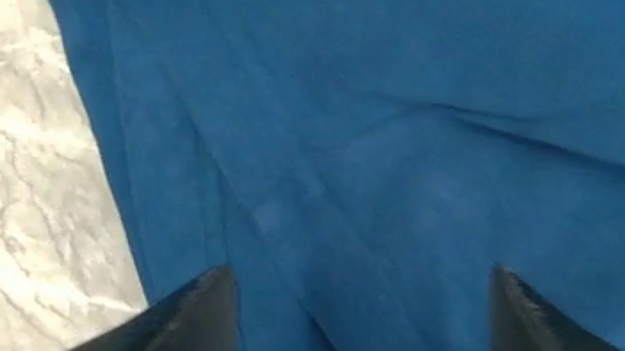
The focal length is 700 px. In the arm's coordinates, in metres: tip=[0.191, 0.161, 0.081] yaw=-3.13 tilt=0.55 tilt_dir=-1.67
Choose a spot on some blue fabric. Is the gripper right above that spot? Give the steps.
Blue fabric: pixel (358, 98)
Going straight down, the gripper lands at: (353, 198)
Error right in the image ≈ 0.001 m
Error up in the image ≈ 0.029 m
Image right, in the arm's axes = (cos(yaw), sin(yaw)) = (cos(-3.13), sin(-3.13)) = (-1.000, -0.012)
Image up, in the arm's axes = (-sin(yaw), cos(yaw)) = (0.012, -1.000)
Move = error right × image right + error up × image up = 0.001 × (-1.000, -0.012) + 0.029 × (0.012, -1.000) = (-0.001, -0.029) m
Target = tip + move = (0.191, 0.161) + (-0.001, -0.029) = (0.190, 0.132) m
Length of the move = √((-0.001)² + (-0.029)²) = 0.029 m
Lined up (within 0.02 m)? 0.029 ≥ 0.02, so no
